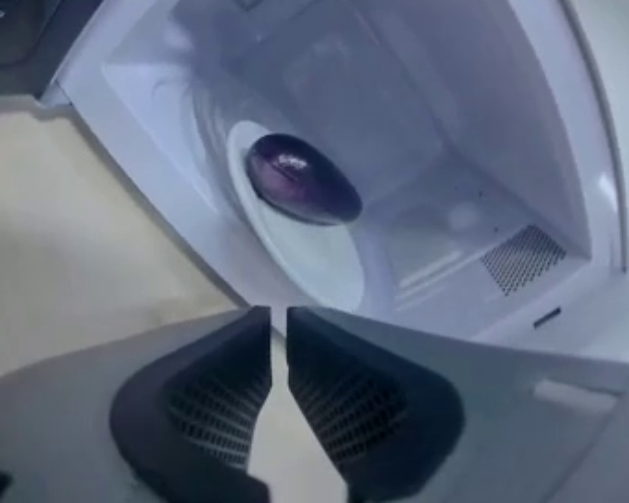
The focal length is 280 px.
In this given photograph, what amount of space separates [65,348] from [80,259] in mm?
44

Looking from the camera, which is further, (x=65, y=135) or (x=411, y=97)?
(x=411, y=97)

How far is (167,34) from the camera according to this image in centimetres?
12.7

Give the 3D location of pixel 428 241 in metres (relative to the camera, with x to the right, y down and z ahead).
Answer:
(0.119, -0.007, 0.289)

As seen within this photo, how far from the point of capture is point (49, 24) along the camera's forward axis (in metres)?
0.058

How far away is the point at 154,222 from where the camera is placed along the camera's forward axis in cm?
16.4

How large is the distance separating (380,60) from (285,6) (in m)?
0.138

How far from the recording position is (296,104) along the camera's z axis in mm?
335

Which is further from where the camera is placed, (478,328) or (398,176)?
(398,176)

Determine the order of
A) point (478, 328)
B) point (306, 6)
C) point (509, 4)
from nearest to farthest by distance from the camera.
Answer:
point (509, 4)
point (478, 328)
point (306, 6)

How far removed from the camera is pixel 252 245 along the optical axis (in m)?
0.159

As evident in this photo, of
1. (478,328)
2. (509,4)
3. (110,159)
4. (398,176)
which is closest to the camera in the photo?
(509,4)

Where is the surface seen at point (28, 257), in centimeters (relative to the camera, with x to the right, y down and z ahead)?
(-12.7, 1.2, 9.1)

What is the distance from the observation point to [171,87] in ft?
0.504

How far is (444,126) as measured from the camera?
13.40 inches

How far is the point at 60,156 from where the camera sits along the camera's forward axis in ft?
0.374

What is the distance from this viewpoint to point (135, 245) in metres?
0.148

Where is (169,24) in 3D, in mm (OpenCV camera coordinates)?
(-90, -138, 121)

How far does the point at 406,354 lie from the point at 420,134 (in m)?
0.360

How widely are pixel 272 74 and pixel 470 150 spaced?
0.919 ft

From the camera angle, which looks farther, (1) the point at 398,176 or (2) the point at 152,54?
(1) the point at 398,176

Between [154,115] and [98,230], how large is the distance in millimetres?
73

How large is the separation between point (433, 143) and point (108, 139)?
387 mm
